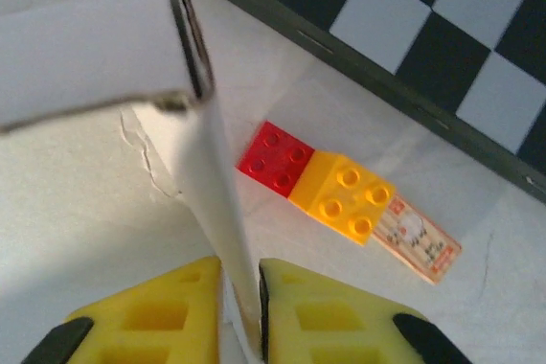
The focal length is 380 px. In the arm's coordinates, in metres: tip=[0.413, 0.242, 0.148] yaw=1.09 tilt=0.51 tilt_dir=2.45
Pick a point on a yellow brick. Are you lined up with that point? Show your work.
Yellow brick: pixel (347, 194)
Where the gripper would land: (214, 204)
Offset right in the picture: about 0.058 m
Offset up in the picture: about 0.010 m
Picture right, in the arm's axes = (cos(yaw), sin(yaw)) = (cos(1.09), sin(1.09)) = (0.462, 0.887)
Picture up, in the arm's axes = (-sin(yaw), cos(yaw)) = (-0.887, 0.462)
Move = offset right * picture right + offset up * picture up = 0.058 * (0.462, 0.887) + 0.010 * (-0.887, 0.462) = (0.018, 0.056) m
Goal = tip + move = (0.413, 0.242) + (0.018, 0.056) = (0.431, 0.298) m
Length of the move = sqrt(0.018^2 + 0.056^2) = 0.059 m
Lined up (within 0.02 m)? 0.059 >= 0.02, so no
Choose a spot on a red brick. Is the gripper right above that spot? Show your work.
Red brick: pixel (273, 158)
Where the gripper would land: (214, 204)
Offset right in the picture: about 0.031 m
Offset up in the picture: about 0.026 m
Picture right, in the arm's axes = (cos(yaw), sin(yaw)) = (cos(1.09), sin(1.09)) = (0.462, 0.887)
Picture up, in the arm's axes = (-sin(yaw), cos(yaw)) = (-0.887, 0.462)
Move = offset right * picture right + offset up * picture up = 0.031 * (0.462, 0.887) + 0.026 * (-0.887, 0.462) = (-0.009, 0.040) m
Goal = tip + move = (0.413, 0.242) + (-0.009, 0.040) = (0.404, 0.282) m
Length of the move = sqrt((-0.009)^2 + 0.040^2) = 0.041 m
Lined up (within 0.02 m)? 0.041 >= 0.02, so no
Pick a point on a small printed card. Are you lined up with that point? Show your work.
Small printed card: pixel (416, 239)
Where the gripper would land: (214, 204)
Offset right in the picture: about 0.118 m
Offset up in the picture: about -0.023 m
Picture right, in the arm's axes = (cos(yaw), sin(yaw)) = (cos(1.09), sin(1.09)) = (0.462, 0.887)
Picture up, in the arm's axes = (-sin(yaw), cos(yaw)) = (-0.887, 0.462)
Move = offset right * picture right + offset up * picture up = 0.118 * (0.462, 0.887) + (-0.023) * (-0.887, 0.462) = (0.075, 0.094) m
Goal = tip + move = (0.413, 0.242) + (0.075, 0.094) = (0.488, 0.336) m
Length of the move = sqrt(0.075^2 + 0.094^2) = 0.120 m
Lined up (within 0.02 m)? 0.120 >= 0.02, so no
